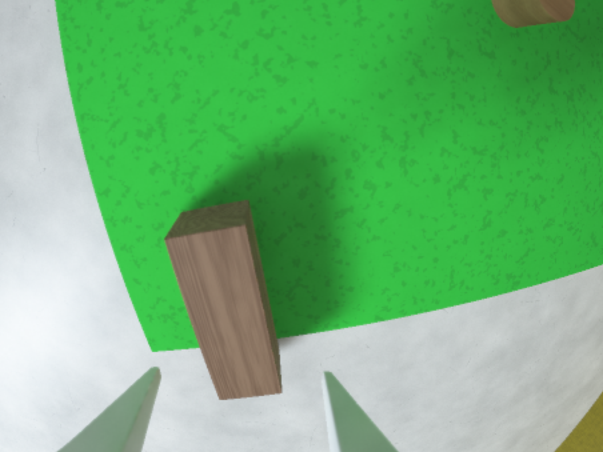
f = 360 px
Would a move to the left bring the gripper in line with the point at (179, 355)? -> Yes
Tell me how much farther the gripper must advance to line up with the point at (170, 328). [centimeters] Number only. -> 8.7
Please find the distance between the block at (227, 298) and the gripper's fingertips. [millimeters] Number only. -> 51
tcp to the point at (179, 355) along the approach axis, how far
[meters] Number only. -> 0.088
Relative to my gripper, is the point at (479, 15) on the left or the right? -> right
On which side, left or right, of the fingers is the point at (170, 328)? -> left
